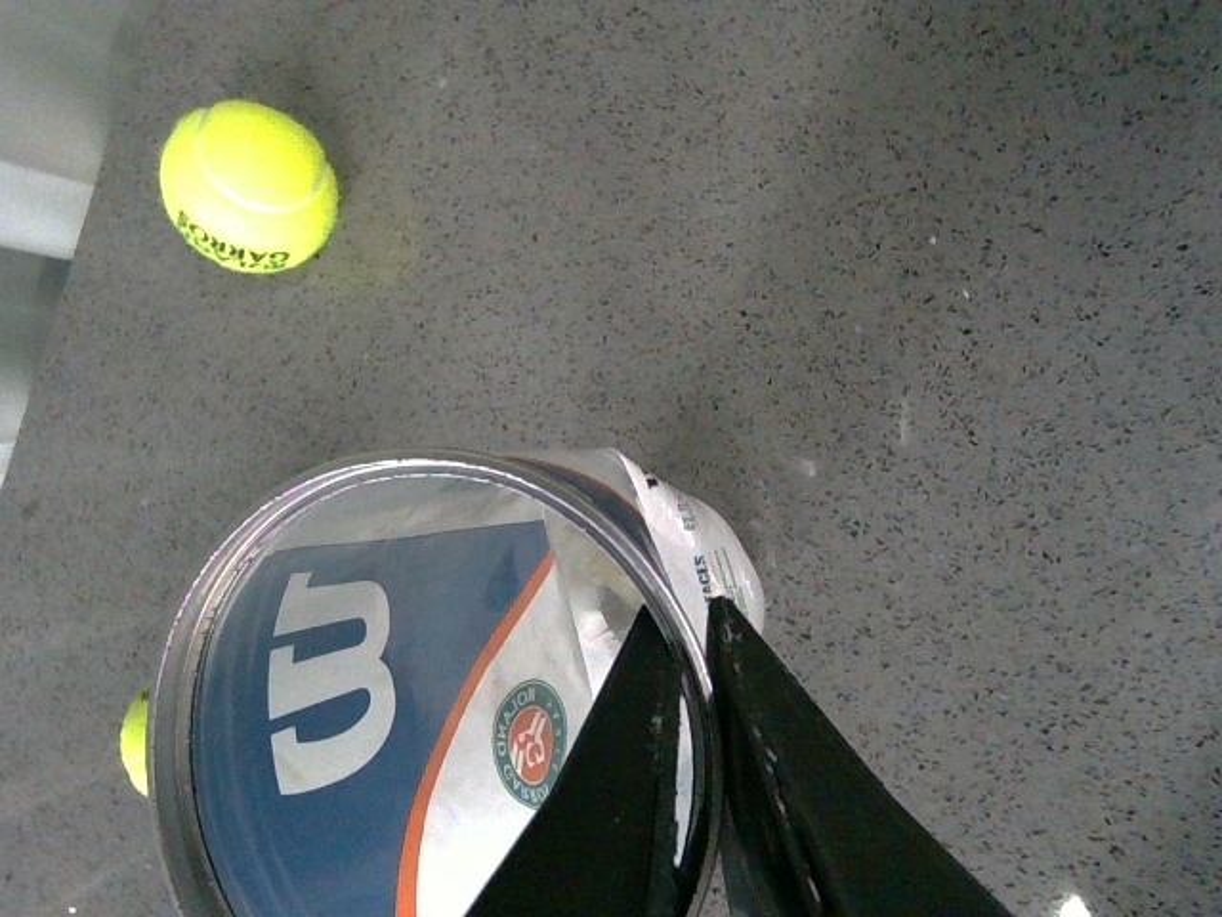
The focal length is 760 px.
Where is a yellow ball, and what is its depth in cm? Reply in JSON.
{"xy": [249, 180], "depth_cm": 30.4}
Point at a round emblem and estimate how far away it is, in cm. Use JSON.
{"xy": [527, 749], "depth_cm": 13.5}
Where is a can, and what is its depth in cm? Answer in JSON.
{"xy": [388, 658], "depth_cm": 13.1}
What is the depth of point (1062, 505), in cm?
26.2
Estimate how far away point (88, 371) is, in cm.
41.4
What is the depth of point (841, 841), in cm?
6.3
